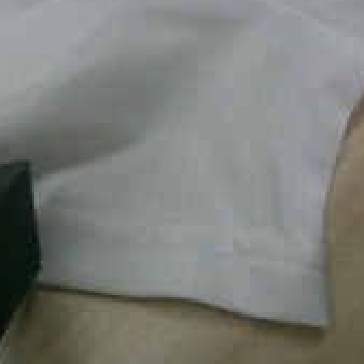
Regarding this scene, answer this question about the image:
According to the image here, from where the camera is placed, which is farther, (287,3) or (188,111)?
(287,3)

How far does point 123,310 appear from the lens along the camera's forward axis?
0.285ft

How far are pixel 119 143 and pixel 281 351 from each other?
0.180 ft

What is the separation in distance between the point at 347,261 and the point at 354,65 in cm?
4.6

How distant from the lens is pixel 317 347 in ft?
0.321

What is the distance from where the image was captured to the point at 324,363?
96 mm

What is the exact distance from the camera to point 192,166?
0.101m

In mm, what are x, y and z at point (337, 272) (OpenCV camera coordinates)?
(34, 20, 105)

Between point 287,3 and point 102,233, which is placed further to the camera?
point 287,3

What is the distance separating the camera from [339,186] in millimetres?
99

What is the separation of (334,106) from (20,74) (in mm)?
81

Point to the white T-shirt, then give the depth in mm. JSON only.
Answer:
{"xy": [169, 115], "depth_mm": 108}

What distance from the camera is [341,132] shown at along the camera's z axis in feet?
0.337

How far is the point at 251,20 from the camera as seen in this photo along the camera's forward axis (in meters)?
0.120

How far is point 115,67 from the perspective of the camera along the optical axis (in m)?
0.100

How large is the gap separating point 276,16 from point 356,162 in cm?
4.6

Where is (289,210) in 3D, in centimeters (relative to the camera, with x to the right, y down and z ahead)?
(2.2, 0.6, 9.5)
